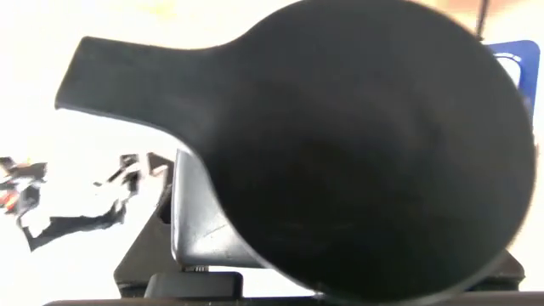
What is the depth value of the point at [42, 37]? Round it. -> 51 centimeters
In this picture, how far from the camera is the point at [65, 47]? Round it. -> 53 centimeters
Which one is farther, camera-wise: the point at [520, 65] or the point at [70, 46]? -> the point at [70, 46]
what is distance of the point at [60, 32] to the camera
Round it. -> 53 centimeters
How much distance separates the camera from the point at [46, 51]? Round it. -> 52 centimeters
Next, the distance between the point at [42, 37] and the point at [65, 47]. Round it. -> 4 centimeters
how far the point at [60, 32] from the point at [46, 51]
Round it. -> 4 centimeters
